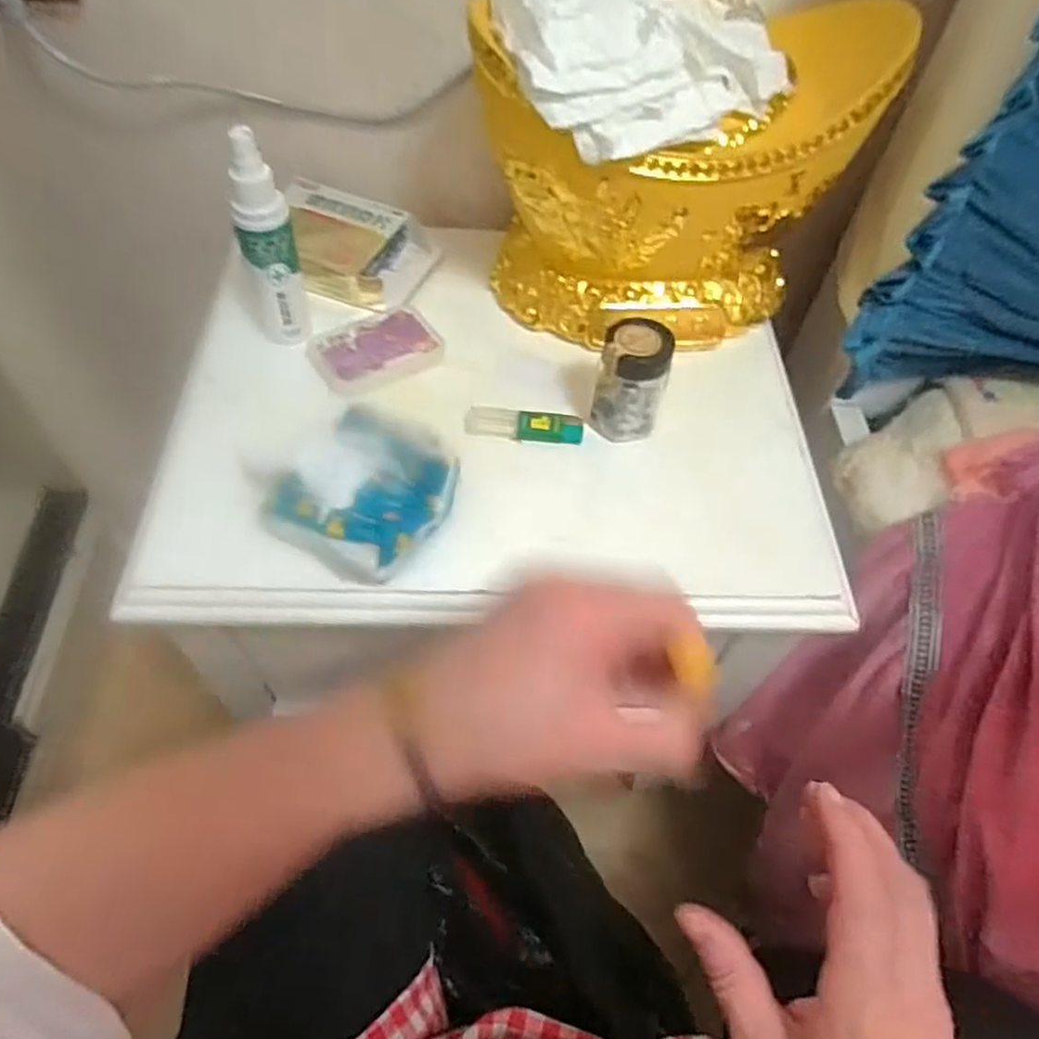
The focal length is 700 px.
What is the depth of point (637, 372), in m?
0.46
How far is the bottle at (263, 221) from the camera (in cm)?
48.9
